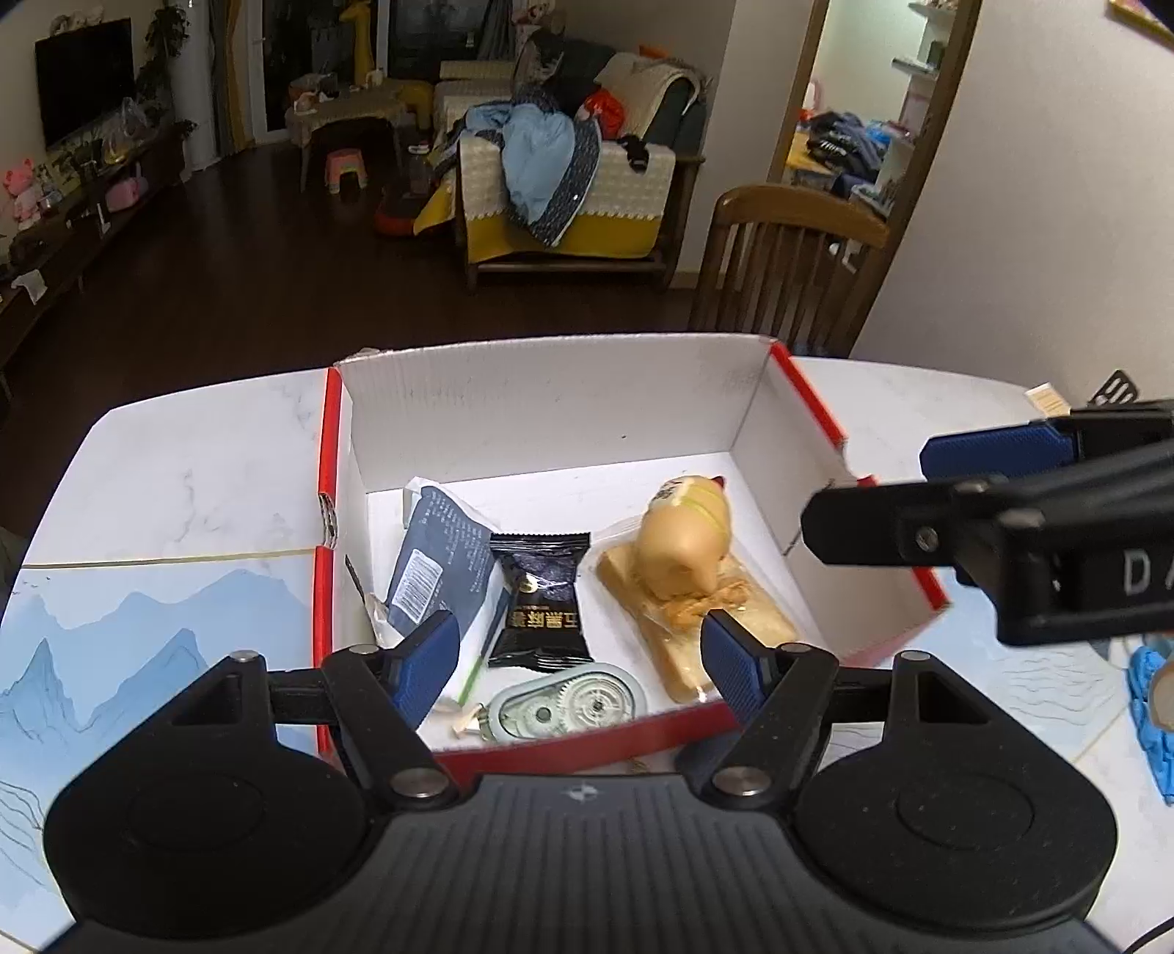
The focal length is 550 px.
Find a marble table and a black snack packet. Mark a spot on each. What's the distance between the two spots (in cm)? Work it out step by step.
Marble table: at (199, 470), depth ≈ 34.4 cm
Black snack packet: at (540, 602), depth ≈ 28.2 cm
Offset across the image ≈ 27.8 cm
Depth offset = 34.4 - 28.2 = 6.2 cm
Distance = sqrt(offset across the image^2 + depth offset^2) = sqrt(27.8^2 + 6.2^2) = 28.5 cm
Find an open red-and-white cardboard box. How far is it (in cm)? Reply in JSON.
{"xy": [544, 412], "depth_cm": 33.9}
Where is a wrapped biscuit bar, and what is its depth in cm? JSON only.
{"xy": [663, 621], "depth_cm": 28.0}
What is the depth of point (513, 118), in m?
1.43
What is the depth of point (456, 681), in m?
0.26
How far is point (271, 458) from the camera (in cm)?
36.1
